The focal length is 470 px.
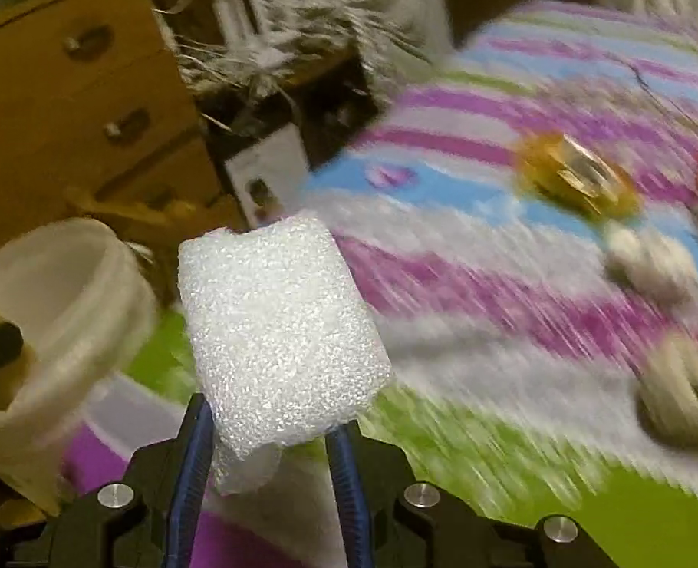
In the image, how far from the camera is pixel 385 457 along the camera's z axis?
93 mm

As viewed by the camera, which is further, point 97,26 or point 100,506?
point 97,26

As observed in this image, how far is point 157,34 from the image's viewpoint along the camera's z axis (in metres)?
0.807

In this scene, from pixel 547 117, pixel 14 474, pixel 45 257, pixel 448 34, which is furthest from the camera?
pixel 448 34

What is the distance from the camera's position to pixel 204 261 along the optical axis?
140mm

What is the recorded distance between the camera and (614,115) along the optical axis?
453 mm

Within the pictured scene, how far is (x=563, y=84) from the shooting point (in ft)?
1.783

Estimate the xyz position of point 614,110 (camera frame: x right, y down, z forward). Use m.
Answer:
(0.318, -0.198, 0.464)

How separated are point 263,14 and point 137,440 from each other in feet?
4.302

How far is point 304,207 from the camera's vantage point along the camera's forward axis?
0.394 m

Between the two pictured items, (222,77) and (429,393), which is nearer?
(429,393)

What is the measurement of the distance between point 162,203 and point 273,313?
88.8 cm

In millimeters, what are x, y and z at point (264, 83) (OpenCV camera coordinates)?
(-193, -489, 1065)

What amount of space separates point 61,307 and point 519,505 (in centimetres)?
48.2

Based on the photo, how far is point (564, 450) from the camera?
0.189 metres

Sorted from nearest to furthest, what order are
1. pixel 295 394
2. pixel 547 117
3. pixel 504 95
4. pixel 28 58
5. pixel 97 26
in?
pixel 295 394 < pixel 547 117 < pixel 504 95 < pixel 28 58 < pixel 97 26

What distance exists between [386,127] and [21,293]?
0.441m

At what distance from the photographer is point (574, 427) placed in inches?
7.72

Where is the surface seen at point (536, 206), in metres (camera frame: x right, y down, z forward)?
(0.146, -0.058, 0.341)

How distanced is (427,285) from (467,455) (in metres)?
0.119

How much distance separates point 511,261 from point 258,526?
8.62 inches

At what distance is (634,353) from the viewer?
0.715ft

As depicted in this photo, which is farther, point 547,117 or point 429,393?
point 547,117
